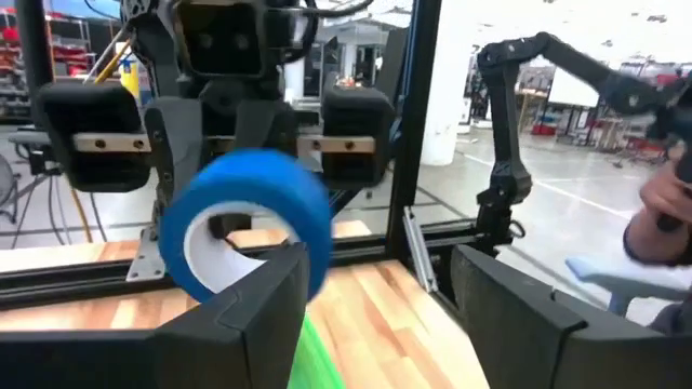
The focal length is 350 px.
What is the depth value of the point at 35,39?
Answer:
27.4 inches
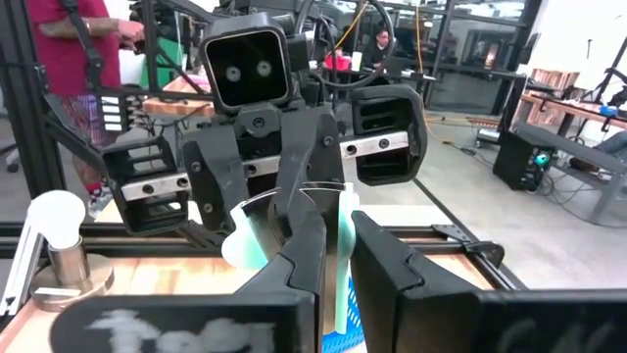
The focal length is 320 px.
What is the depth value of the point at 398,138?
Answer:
7.6 inches
